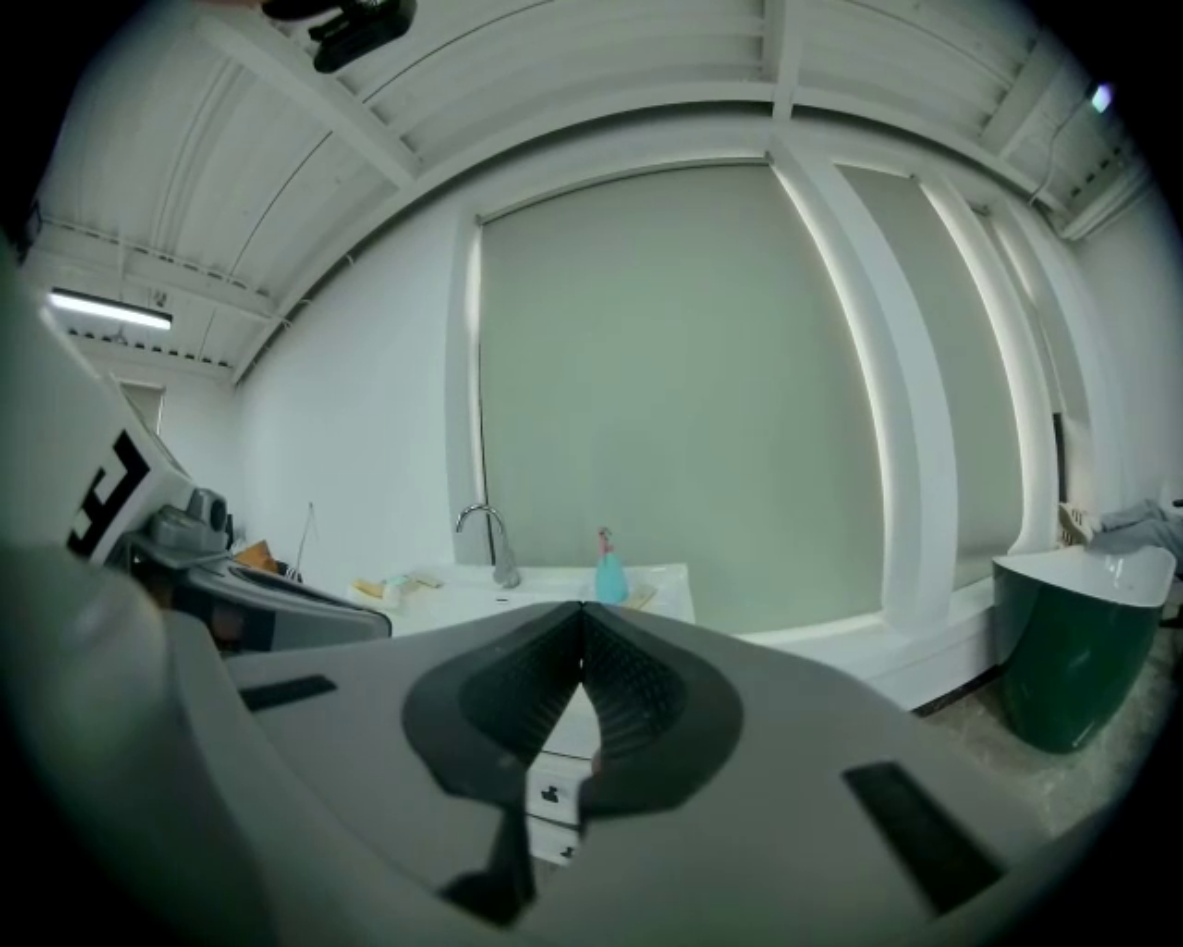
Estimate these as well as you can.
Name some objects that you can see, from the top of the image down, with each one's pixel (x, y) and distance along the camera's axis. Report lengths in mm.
1. silver faucet: [505, 574]; 727 mm
2. blue spray bottle: [610, 583]; 644 mm

